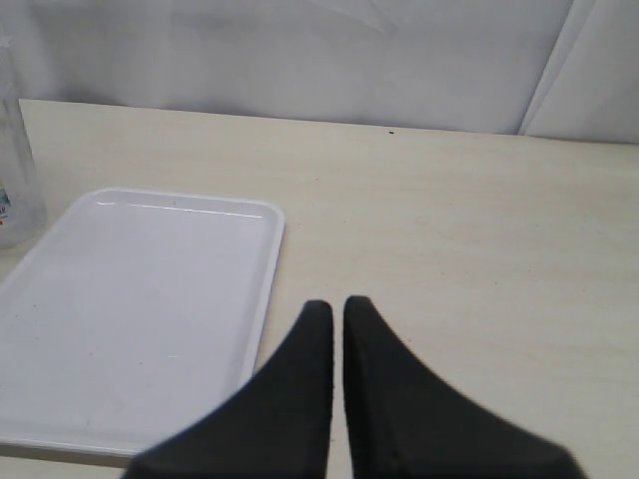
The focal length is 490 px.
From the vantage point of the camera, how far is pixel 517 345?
36.7 cm

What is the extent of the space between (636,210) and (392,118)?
311 millimetres

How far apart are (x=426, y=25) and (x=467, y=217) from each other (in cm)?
26.4

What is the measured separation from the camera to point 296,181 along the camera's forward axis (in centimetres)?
54.3

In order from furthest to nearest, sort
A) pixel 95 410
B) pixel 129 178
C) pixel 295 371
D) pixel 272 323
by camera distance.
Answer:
1. pixel 129 178
2. pixel 272 323
3. pixel 95 410
4. pixel 295 371

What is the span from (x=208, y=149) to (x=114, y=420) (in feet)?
1.189

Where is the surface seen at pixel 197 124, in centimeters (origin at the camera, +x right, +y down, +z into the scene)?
(-15.8, -12.5, 64.4)

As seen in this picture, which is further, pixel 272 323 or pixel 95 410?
pixel 272 323

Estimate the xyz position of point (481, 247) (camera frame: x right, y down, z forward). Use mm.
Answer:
(154, 27, 465)

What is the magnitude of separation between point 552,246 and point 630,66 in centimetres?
31.6

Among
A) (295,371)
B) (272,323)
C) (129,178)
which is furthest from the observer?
(129,178)

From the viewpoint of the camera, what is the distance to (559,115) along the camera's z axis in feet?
2.168

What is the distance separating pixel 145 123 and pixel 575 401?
553 millimetres

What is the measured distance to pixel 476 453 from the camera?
2.14 inches

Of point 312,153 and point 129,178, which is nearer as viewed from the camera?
point 129,178

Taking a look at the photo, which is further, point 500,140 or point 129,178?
point 500,140

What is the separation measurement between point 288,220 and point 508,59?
14.86 inches

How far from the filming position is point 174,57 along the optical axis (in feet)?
2.112

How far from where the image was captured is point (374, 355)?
87mm

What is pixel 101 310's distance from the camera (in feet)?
1.186

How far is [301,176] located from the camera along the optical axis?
55.3cm

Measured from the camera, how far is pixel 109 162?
546 mm

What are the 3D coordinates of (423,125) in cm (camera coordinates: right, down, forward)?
(14.7, -13.2, 68.6)
